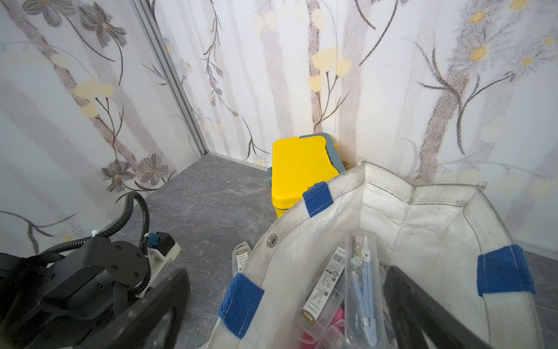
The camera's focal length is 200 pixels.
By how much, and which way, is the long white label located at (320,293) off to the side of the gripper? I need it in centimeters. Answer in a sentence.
The arm's lateral step to align the jaws with the long white label located at (320,293) is 5.3 centimetres to the right.
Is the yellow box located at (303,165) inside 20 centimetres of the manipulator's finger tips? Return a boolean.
false
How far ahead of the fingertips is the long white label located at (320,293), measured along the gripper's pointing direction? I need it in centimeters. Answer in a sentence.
The forward distance from the fingertips along the gripper's pointing direction to the long white label located at (320,293) is 11.8 centimetres.
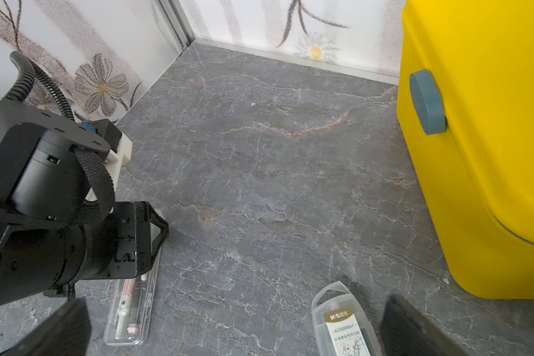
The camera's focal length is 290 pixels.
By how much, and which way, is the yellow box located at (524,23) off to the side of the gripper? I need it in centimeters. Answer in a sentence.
The arm's lateral step to align the jaws with the yellow box is 19.2 centimetres to the right.
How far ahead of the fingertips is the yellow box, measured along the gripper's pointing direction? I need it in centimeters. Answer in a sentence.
The forward distance from the fingertips along the gripper's pointing direction to the yellow box is 14.6 centimetres.
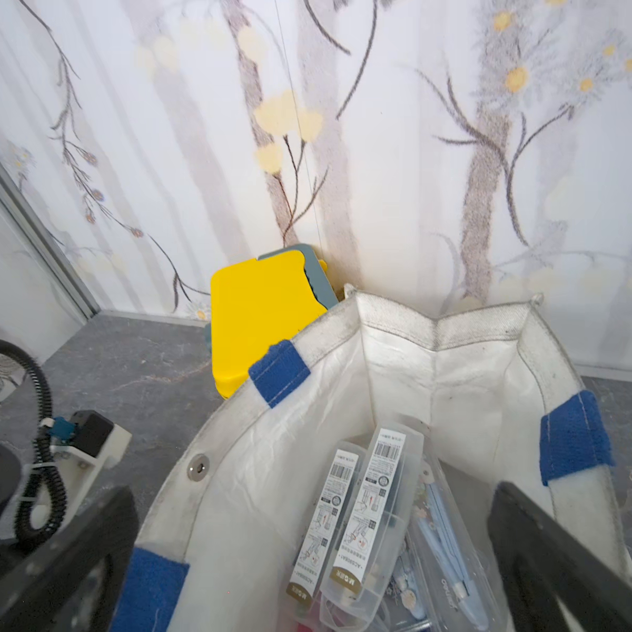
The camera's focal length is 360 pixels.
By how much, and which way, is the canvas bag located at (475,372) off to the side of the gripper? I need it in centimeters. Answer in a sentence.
The arm's lateral step to align the jaws with the canvas bag is 12.6 centimetres to the right.
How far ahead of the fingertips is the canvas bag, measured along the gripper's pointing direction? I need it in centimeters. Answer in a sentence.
The forward distance from the fingertips along the gripper's pointing direction to the canvas bag is 15.8 centimetres.
